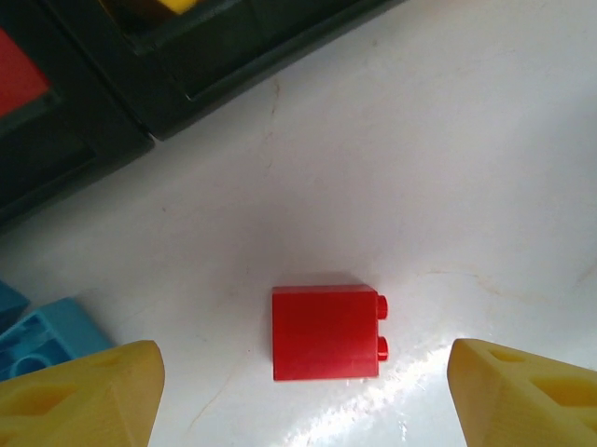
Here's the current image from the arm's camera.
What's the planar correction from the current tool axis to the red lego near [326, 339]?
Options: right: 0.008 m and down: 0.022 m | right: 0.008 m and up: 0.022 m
right: 0.008 m and down: 0.022 m
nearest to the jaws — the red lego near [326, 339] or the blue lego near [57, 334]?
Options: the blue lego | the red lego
the red lego
